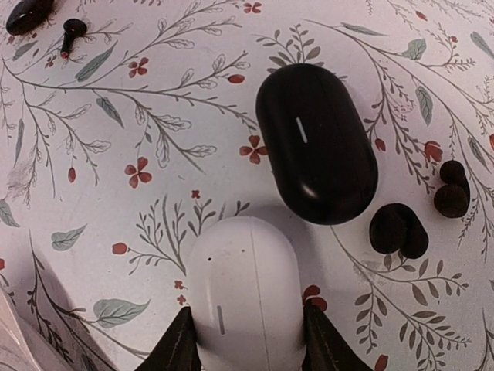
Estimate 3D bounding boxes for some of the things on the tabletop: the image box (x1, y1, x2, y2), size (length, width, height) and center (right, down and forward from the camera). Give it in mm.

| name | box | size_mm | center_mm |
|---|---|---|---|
| black oval object | [256, 64, 378, 225] | [62, 37, 23] | [26, -16, 99] |

